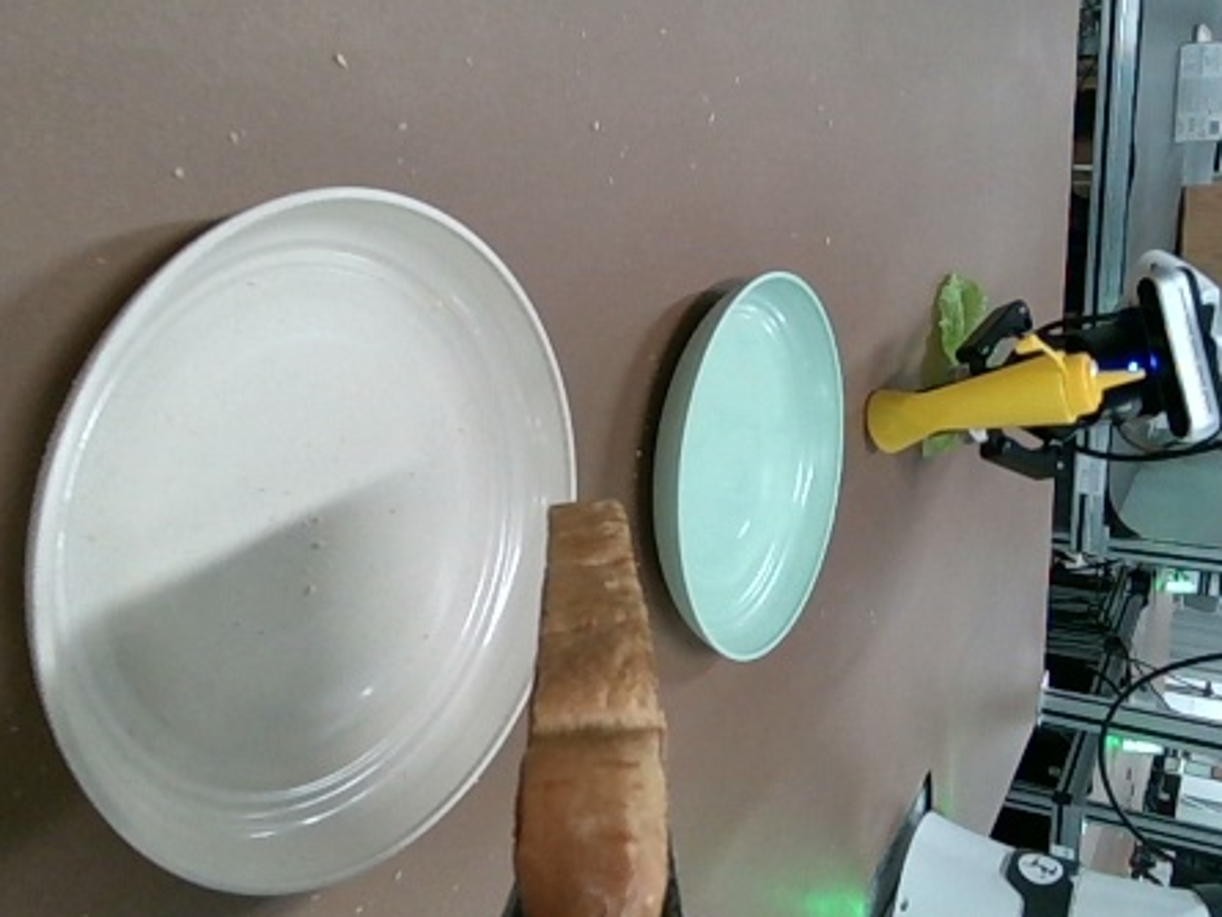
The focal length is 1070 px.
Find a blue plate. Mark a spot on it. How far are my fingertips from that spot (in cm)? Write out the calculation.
Where the fingertips would meet: at (601, 886), depth ≈ 16.4 cm
Blue plate: at (748, 459), depth ≈ 57.2 cm
Forward = object depth - fingertip depth = 57.2 - 16.4 = 40.8 cm
Right of the fingertips ≈ 5.3 cm
Down from the fingertips ≈ -7.5 cm
Distance = √(forward² + right² + down²) = √(40.8² + 5.3² + (-7.5)²) = 41.8 cm
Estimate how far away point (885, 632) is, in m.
0.85
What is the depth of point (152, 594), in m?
0.27
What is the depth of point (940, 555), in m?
0.98
